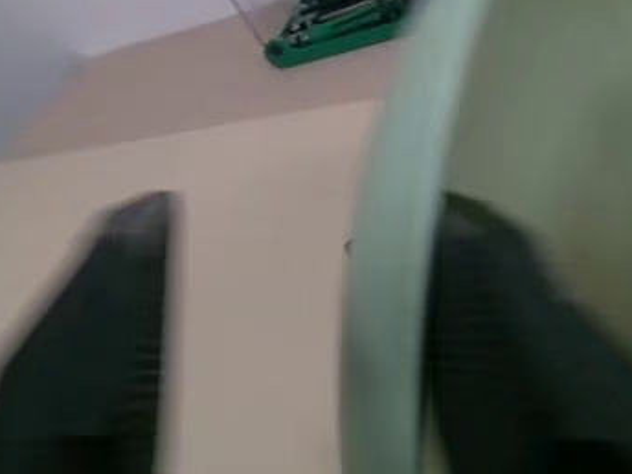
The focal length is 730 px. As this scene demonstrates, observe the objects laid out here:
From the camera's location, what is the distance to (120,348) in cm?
6.7

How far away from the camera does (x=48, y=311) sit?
0.073 metres

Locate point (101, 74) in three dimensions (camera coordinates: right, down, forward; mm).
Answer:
(-240, -182, 784)

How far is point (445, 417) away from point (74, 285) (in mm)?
41

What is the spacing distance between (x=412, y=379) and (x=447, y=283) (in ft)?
0.035

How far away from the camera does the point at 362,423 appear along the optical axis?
8.2 centimetres

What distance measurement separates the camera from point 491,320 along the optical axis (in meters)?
0.073

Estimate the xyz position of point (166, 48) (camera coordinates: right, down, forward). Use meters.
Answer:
(-0.157, -0.199, 0.742)

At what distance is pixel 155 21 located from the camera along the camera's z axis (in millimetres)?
755

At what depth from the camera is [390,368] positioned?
0.080m

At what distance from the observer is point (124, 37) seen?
0.785 metres

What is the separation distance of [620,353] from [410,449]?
2.3cm

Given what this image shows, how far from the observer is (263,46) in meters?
0.631

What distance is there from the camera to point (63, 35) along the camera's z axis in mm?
809

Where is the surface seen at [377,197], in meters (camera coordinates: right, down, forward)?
(0.007, -0.005, 0.083)
